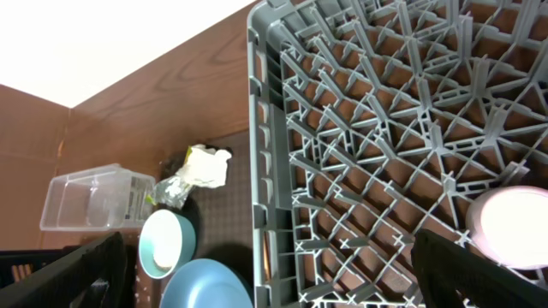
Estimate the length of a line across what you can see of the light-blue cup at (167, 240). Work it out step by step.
Real size ~ 12.4 cm
Edges: (151, 277), (178, 215)
Apparent size = sqrt((178 - 151)**2 + (277 - 215)**2) = 68 px
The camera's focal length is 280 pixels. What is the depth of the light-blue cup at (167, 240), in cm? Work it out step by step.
Depth = focal length * real size / apparent size = 280 * 12.4 / 68 = 51.1 cm
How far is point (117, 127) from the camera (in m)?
0.79
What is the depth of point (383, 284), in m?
0.34
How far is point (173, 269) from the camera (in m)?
0.47
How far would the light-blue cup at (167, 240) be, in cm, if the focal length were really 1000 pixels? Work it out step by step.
Depth = focal length * real size / apparent size = 1000 * 12.4 / 68 = 182.4 cm
